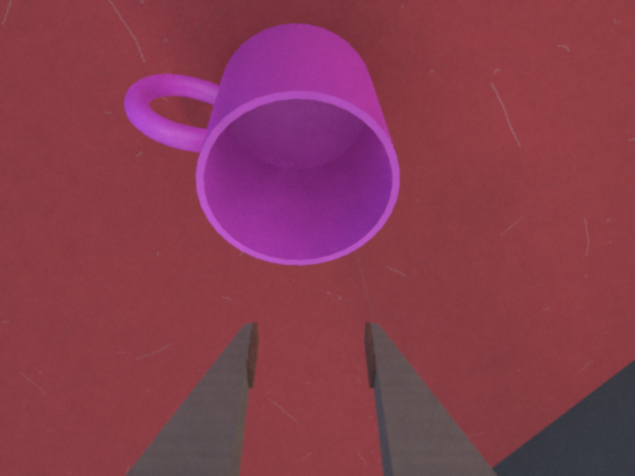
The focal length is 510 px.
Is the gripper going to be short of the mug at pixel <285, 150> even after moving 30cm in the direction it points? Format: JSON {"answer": false}
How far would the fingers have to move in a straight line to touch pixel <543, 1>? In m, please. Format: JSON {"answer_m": 0.211}
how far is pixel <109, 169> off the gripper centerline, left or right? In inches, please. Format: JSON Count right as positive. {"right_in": -4.7}
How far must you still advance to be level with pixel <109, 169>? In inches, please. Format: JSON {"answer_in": 6.5}
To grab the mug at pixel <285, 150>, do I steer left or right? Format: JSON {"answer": "left"}
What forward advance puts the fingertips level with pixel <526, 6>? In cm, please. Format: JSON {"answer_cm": 16.7}
